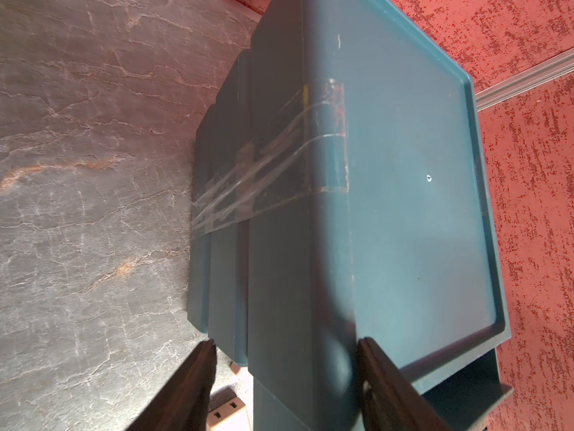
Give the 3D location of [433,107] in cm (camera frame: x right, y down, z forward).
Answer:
(10.6, -7.3, 17.5)

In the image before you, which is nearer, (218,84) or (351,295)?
(351,295)

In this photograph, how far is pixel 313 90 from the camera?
4.04 inches

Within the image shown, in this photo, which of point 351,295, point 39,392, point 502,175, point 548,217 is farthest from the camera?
point 502,175

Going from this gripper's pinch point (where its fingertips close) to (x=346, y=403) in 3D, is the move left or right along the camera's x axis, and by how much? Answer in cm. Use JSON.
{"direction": "right", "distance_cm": 2.0}

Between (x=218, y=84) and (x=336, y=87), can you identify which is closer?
(x=336, y=87)

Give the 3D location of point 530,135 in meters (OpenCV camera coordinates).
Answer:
(0.577, -0.177, 0.574)

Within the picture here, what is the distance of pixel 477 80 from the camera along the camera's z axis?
591 mm

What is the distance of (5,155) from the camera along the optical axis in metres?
0.204

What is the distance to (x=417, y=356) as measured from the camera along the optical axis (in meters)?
0.123

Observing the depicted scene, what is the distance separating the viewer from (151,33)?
28.5 centimetres

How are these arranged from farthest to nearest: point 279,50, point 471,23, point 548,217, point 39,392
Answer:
point 548,217, point 471,23, point 39,392, point 279,50

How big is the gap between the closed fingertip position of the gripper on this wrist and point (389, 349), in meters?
0.051

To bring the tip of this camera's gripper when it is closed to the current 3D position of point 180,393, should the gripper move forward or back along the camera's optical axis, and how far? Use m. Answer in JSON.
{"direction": "back", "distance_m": 0.028}

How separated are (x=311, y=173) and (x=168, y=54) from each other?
30.3 cm

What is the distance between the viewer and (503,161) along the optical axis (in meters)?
0.614

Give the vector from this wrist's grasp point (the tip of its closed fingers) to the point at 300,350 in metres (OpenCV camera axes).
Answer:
(0.005, -0.003, -0.005)

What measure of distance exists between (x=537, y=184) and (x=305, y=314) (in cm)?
74.9

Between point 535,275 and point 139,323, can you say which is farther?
point 535,275

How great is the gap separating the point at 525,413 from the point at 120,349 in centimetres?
83.2

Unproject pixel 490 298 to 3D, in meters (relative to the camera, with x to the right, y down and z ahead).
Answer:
(0.154, 0.059, 0.184)

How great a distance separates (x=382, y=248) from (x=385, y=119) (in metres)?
0.068

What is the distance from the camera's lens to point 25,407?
0.191m

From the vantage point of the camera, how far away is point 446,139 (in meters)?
0.180

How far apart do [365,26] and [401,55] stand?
0.037 metres

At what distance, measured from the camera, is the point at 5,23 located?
0.706 ft

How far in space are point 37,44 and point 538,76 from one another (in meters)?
0.891
